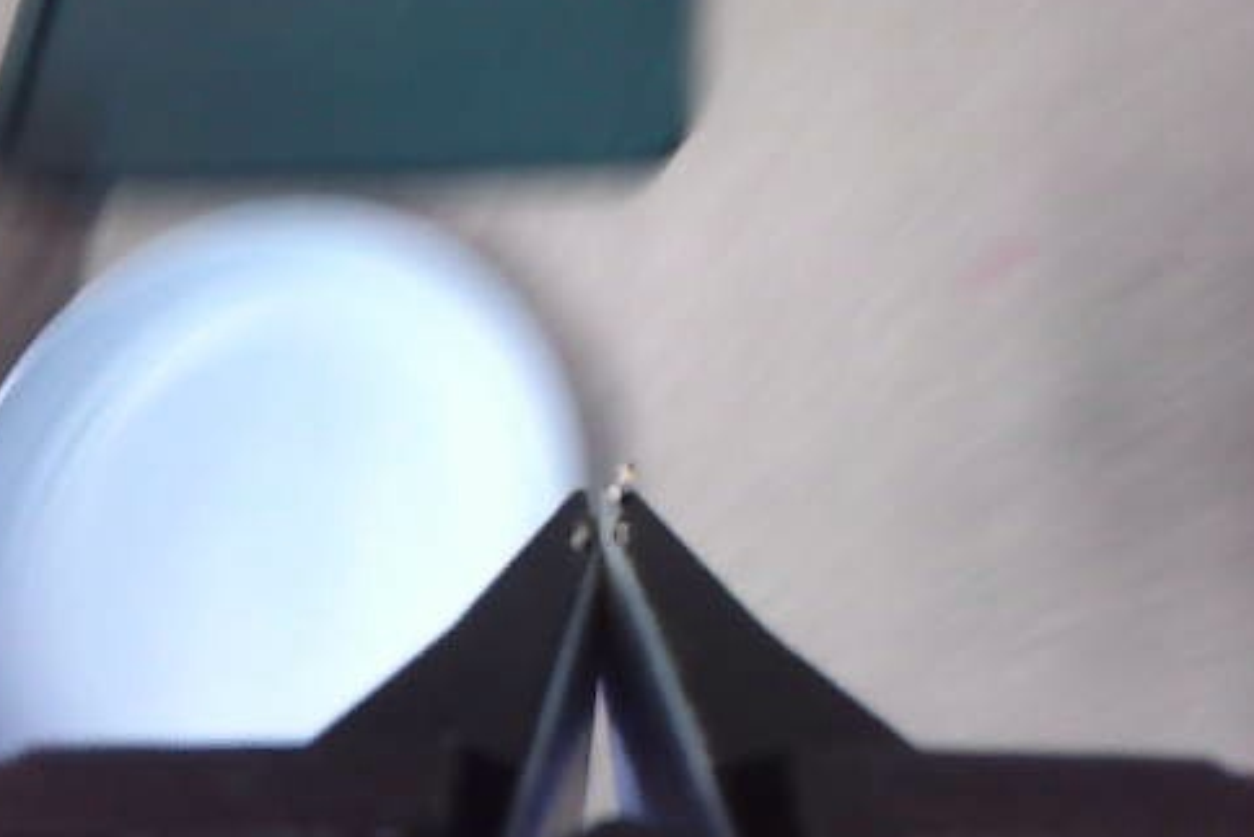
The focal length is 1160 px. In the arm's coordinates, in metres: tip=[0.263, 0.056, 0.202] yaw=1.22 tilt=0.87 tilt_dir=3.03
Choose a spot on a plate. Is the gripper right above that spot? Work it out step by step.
Plate: pixel (281, 441)
Spot straight below the gripper: (803, 751)
Error right in the picture ≈ -0.154 m
Error up in the picture ≈ 0.092 m
Picture right, in the arm's axes = (cos(yaw), sin(yaw)) = (cos(1.22), sin(1.22)) = (0.344, 0.939)
Picture up, in the arm's axes = (-sin(yaw), cos(yaw)) = (-0.939, 0.344)
Move = error right * picture right + error up * picture up = -0.154 * (0.344, 0.939) + 0.092 * (-0.939, 0.344) = (-0.139, -0.113) m
New position = tip + move = (0.263, 0.056) + (-0.139, -0.113) = (0.124, -0.057) m
Length of the move = sqrt((-0.139)^2 + (-0.113)^2) = 0.179 m
Lined up (within 0.02 m)? 0.179 >= 0.02, so no
